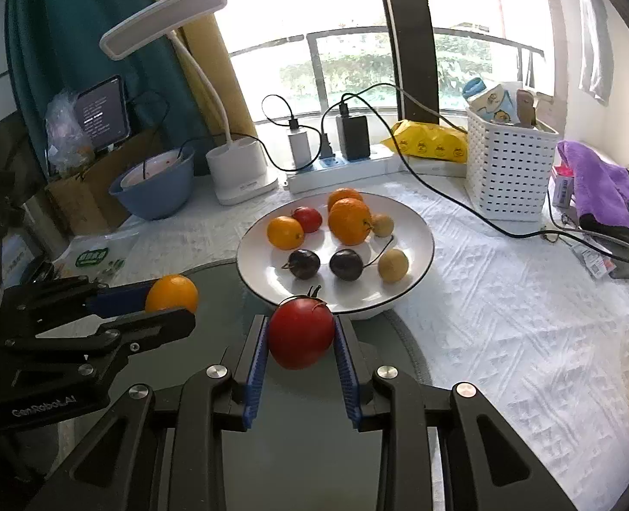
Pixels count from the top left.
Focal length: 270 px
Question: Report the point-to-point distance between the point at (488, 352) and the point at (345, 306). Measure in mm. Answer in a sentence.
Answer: Going straight from the point at (488, 352) to the point at (345, 306) covers 118mm.

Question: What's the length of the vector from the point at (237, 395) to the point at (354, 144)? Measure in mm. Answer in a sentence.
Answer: Taking depth into account, the point at (237, 395) and the point at (354, 144) are 365mm apart.

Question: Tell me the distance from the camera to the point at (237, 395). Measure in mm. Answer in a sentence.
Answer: The z-distance from the camera to the point at (237, 395) is 71mm.

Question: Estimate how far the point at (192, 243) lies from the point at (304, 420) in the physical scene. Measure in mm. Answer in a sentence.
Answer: The point at (304, 420) and the point at (192, 243) are 263mm apart.

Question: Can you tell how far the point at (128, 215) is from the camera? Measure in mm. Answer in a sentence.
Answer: The range from the camera to the point at (128, 215) is 422mm.

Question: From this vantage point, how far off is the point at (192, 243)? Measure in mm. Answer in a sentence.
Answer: The camera sees the point at (192, 243) at a depth of 321mm.

